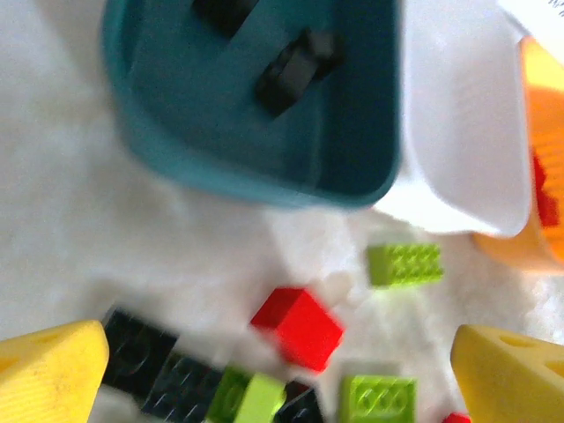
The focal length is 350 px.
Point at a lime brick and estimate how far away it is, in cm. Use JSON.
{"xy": [402, 264], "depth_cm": 25.9}
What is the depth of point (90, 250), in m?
0.170
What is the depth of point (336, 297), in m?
0.245
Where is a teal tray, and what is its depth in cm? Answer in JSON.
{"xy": [192, 121], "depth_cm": 20.8}
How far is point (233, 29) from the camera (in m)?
0.223
